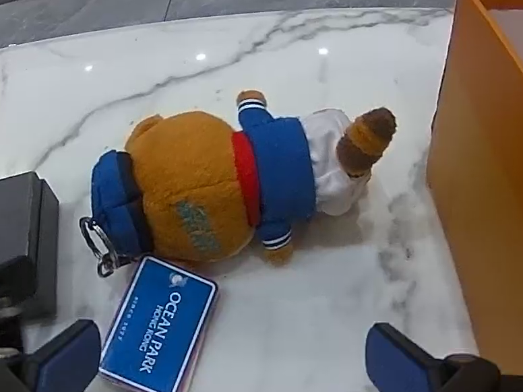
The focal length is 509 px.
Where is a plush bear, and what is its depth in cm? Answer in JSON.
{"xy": [237, 187], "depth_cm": 21.3}
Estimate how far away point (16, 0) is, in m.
1.285
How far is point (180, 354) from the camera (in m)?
0.213
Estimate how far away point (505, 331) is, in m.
0.168
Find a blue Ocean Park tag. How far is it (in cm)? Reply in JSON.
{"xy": [159, 338], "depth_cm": 21.4}
